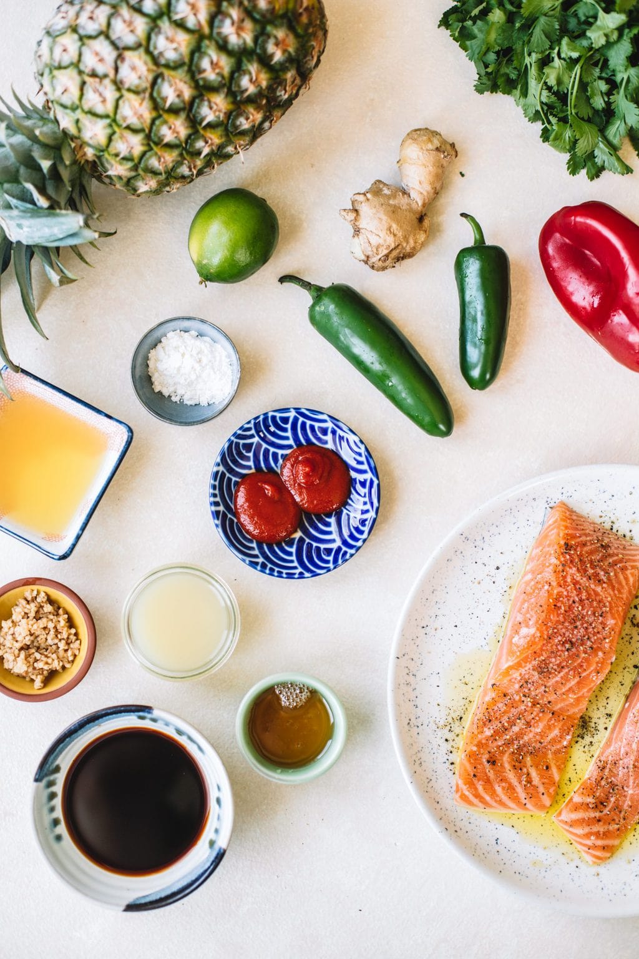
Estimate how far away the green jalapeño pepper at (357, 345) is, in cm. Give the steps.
Edge pixels: (285, 274), (451, 433)
Actual size ≈ 13.3 cm
Size in pixels = √((451 − 285)² + (433 − 274)²) = 230 px
Focal length ≈ 1330 px
Depth = focal length × actual size / size in pixels = 1330 × 13.3 / 230 = 76.9 cm
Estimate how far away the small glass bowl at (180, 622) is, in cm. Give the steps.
Edge pixels: (121, 622), (240, 622)
Actual size ≈ 6.9 cm
Size in pixels = 240 − 121 = 119 px
Depth = focal length × actual size / size in pixels = 1330 × 6.9 / 119 = 77.1 cm
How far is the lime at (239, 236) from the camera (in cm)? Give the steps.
Edge pixels: (233, 188), (233, 283)
Actual size ≈ 5.4 cm
Size in pixels = 283 − 188 = 95 px
Depth = focal length × actual size / size in pixels = 1330 × 5.4 / 95 = 75.6 cm
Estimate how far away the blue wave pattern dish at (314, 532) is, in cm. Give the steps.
Edge pixels: (208, 493), (380, 493)
Actual size ≈ 10.1 cm
Size in pixels = 380 − 208 = 172 px
Depth = focal length × actual size / size in pixels = 1330 × 10.1 / 172 = 78.1 cm
